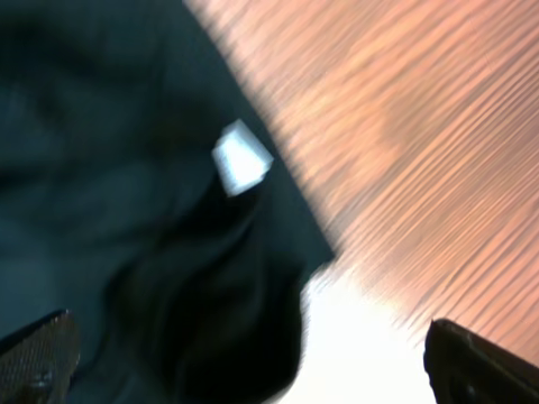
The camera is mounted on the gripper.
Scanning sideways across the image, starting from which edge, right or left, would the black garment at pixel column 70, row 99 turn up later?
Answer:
right
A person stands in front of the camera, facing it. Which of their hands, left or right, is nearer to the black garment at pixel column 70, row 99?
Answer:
right
